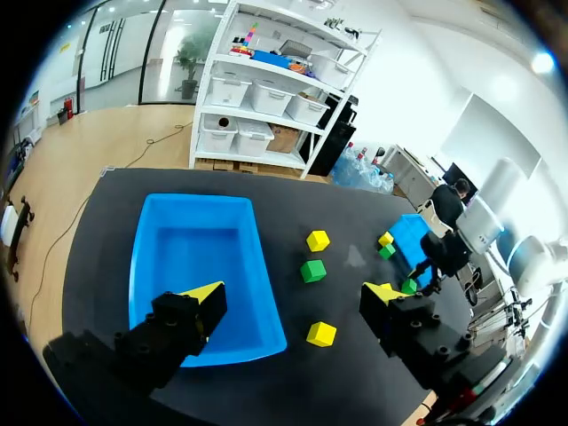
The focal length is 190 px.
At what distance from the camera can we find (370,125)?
2.107m

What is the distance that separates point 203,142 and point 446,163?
3.579 meters

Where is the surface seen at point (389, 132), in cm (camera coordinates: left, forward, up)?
(-138.7, 223.6, 121.5)

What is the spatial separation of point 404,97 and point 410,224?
2.362m

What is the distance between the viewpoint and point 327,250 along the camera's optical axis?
38.7 centimetres

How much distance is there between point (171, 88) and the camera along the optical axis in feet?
5.875

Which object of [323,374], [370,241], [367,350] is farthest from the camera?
[370,241]

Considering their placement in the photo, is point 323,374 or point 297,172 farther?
point 297,172

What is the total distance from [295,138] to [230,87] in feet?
2.695

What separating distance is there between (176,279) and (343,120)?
1944 mm

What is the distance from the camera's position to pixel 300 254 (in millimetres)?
353

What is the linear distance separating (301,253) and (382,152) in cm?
228.5

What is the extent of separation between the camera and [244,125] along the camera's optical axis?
55.96 inches

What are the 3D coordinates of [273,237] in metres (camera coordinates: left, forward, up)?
(0.036, 0.355, -0.039)

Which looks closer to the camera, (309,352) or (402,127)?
(309,352)

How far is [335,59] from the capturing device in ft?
4.270

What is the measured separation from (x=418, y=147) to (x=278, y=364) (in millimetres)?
3500

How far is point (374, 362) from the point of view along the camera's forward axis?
0.242m

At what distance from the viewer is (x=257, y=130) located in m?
1.455

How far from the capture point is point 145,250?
195mm

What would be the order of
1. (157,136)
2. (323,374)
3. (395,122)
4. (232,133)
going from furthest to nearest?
1. (395,122)
2. (157,136)
3. (232,133)
4. (323,374)

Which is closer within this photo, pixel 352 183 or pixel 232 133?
pixel 232 133

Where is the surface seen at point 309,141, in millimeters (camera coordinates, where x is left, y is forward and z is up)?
(-174, 1849, 794)
